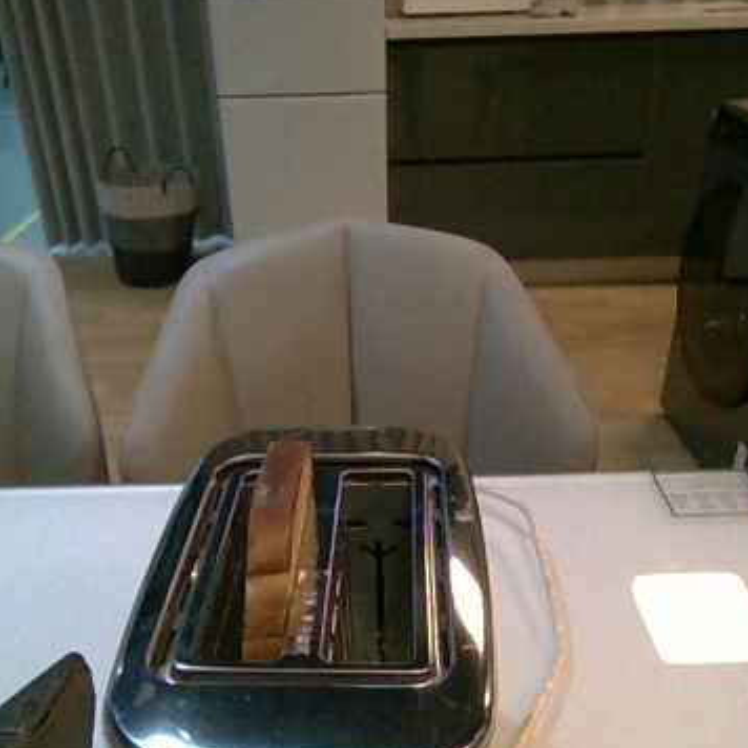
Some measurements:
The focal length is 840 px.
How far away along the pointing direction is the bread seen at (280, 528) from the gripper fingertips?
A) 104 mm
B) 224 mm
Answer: B)
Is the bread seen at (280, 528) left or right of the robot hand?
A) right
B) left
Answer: B)
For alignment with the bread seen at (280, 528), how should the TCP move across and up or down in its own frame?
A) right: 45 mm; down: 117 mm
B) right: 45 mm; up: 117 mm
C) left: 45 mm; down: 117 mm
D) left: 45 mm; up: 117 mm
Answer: C)
